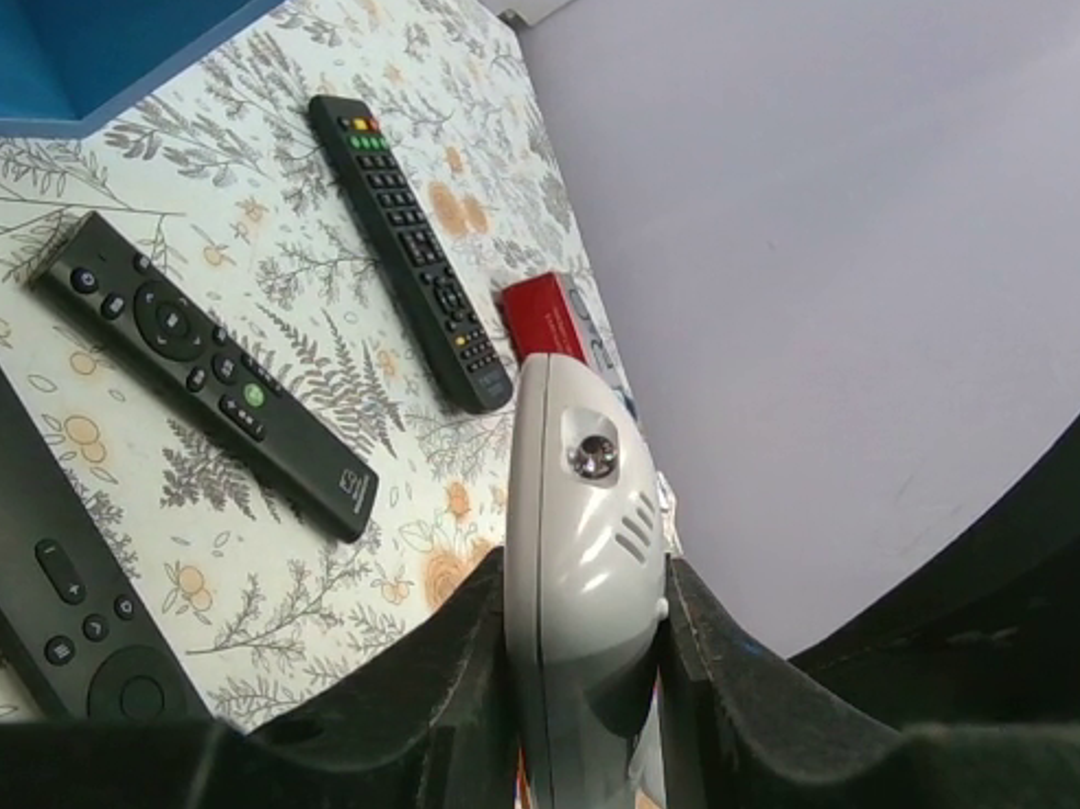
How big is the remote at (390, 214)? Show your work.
Actual size ≈ 18.2 cm
Opposite edges: (332, 98), (489, 411)
Size in pixels = √((489 − 332)² + (411 − 98)²) = 350 px
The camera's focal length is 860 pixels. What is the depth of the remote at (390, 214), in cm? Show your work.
Depth = focal length × actual size / size in pixels = 860 × 18.2 / 350 = 44.7 cm
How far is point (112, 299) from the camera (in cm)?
28.0
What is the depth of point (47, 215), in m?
0.285
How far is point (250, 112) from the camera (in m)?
0.402
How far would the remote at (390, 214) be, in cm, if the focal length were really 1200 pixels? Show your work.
Depth = focal length × actual size / size in pixels = 1200 × 18.2 / 350 = 62.4 cm
